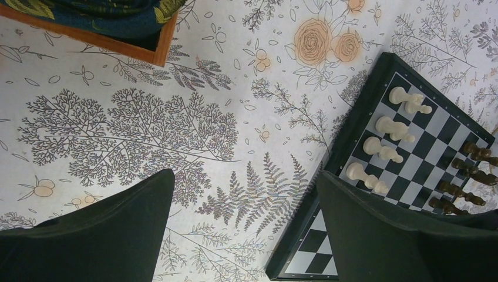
After a 42 millimeters push forward along its pointing axis, is the end effector still shy of the white pawn at (372,147)? (yes/no)

yes

After a 300 millimeters push forward along its pointing axis, is the end effector still shy of the board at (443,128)? (yes/no)

no

Relative to the gripper, how far over to the left or right is the white pawn at (372,147)? (Unit: millimetres)

right 133 millimeters

